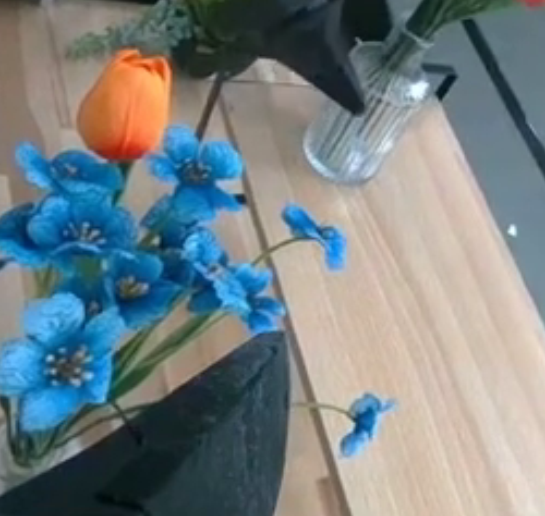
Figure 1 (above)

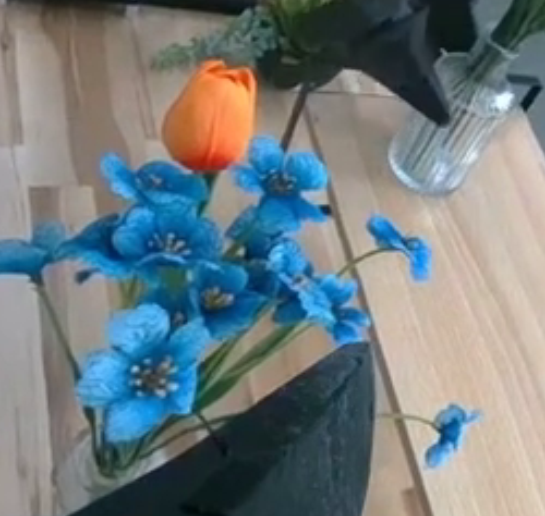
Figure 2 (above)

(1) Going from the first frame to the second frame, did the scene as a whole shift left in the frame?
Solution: no
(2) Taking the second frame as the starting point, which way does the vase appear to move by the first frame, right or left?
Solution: left
